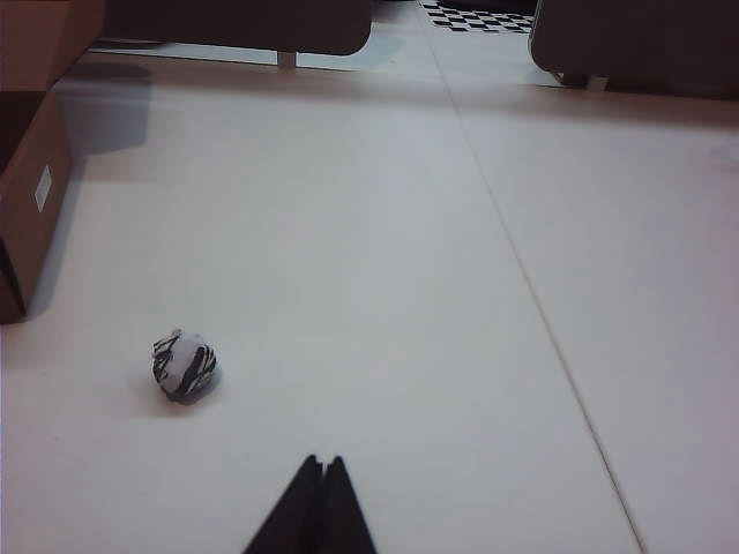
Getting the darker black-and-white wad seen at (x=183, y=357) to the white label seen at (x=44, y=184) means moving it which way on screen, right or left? Left
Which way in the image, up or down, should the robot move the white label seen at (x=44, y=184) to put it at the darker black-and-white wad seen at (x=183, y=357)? Down
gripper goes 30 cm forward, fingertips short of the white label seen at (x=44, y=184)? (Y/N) N
